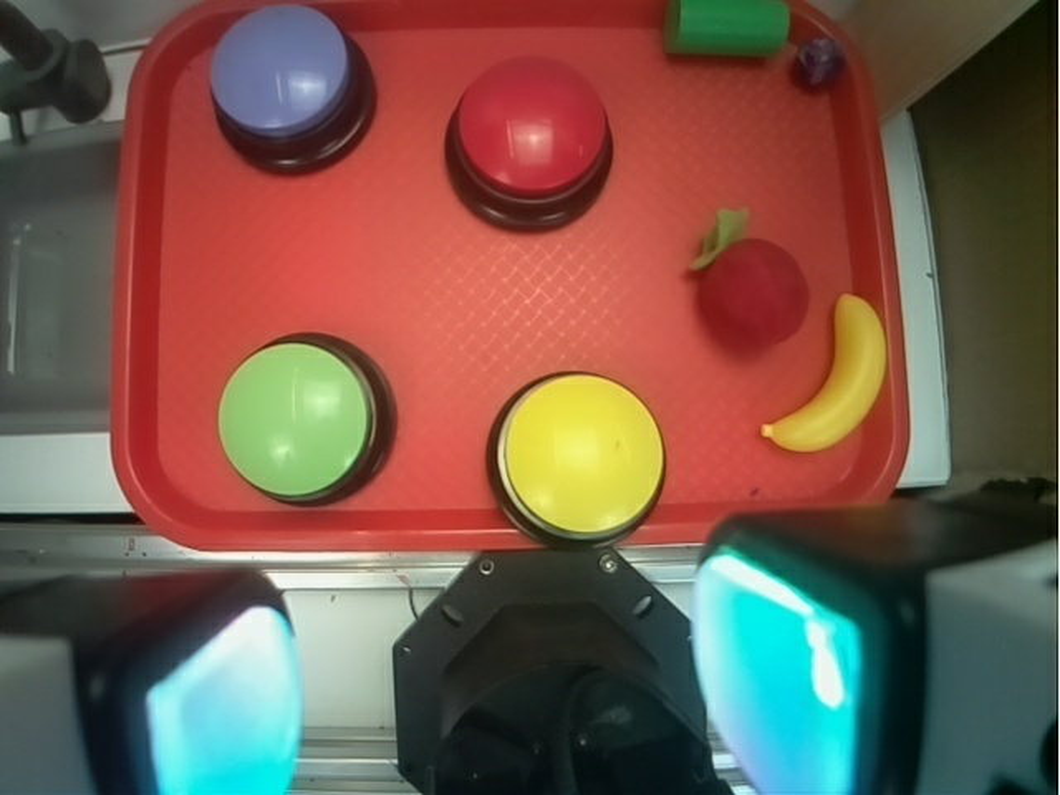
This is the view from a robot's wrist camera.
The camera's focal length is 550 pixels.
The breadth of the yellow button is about 75 mm.
